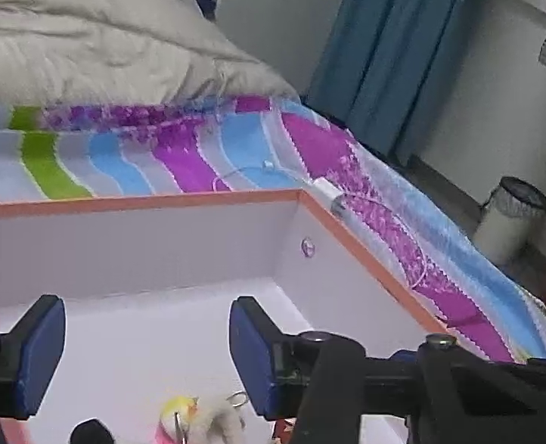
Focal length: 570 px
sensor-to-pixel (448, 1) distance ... 209 cm
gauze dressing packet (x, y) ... can't see any gauze dressing packet
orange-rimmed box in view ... yes
